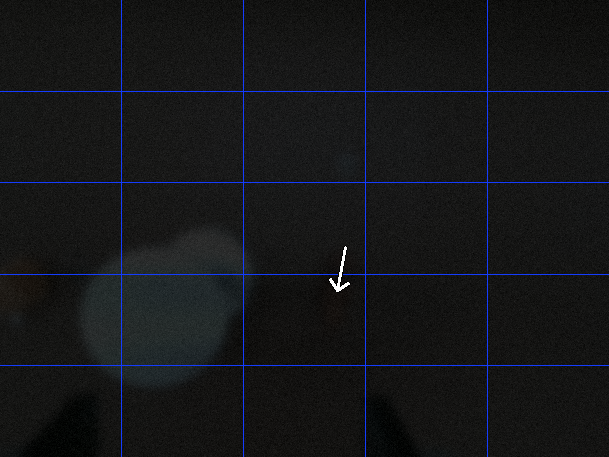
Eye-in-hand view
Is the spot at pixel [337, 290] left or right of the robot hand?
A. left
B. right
B.
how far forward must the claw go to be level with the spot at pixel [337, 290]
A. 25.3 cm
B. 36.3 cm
B.
